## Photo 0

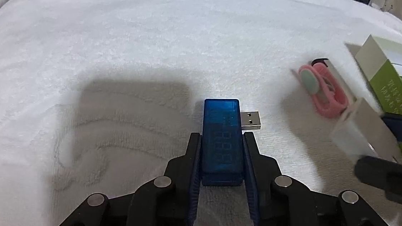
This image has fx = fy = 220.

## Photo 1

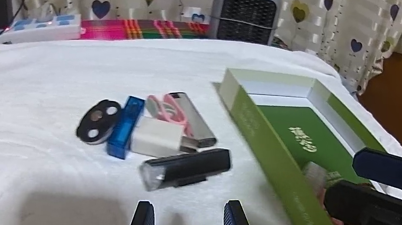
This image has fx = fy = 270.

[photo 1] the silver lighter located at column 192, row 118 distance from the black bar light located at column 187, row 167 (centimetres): 8.0
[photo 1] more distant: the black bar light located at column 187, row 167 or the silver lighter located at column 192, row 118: silver lighter
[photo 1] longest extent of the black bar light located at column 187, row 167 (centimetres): 6.9
